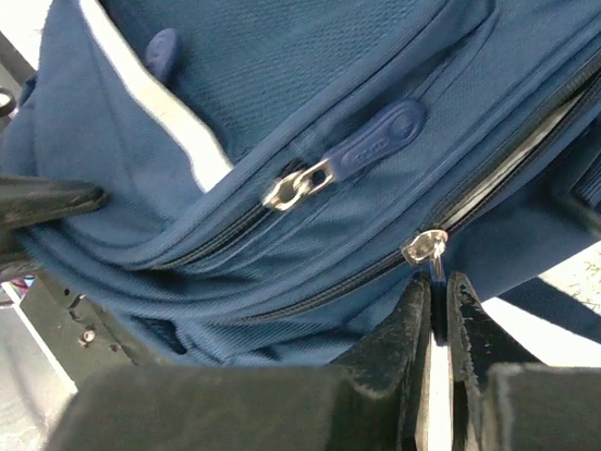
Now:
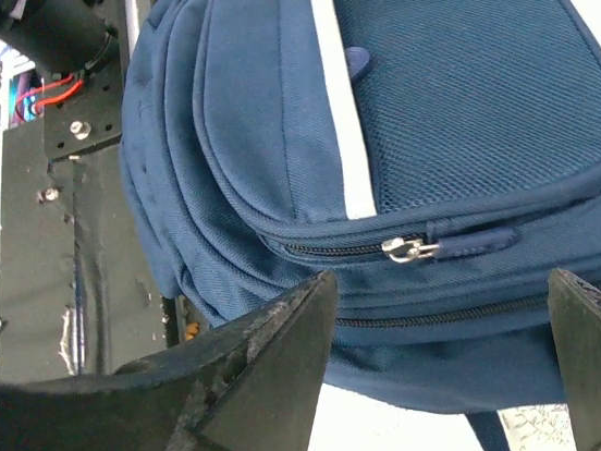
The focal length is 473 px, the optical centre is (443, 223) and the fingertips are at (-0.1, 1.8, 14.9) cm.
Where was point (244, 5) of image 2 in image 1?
[66, 77]
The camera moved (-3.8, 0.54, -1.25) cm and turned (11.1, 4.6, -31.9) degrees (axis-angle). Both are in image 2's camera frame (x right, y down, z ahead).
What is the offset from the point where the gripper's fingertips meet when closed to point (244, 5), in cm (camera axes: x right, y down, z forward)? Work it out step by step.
Match in image 1: (66, 77)
Lens distortion: small
With the camera's turn undone = (66, 77) rotated by (-11.1, -4.6, 31.9) degrees = (146, -17)
Disparity in x = 146 - 244 = -98 px
Pixels from centre = 146 - 443 = -297 px
Depth = (focal length * move right - pixels from centre * move ahead) / disparity = (473 * (-3.8) - (-297) * (-1.25)) / (-98) = (-1797.4 - 371.25) / (-98) = -2168.65 / (-98) = 22.1 cm
Right of the camera ~ -9.4 cm
Down from the camera ~ -10.3 cm
Offset = (right, down, depth) - fingertips = (-9.4, -10.3, 22.1) - (-0.1, 1.8, 14.9) = (-9.3, -12.1, 7.2) cm
Is that point where the fingertips would close? no
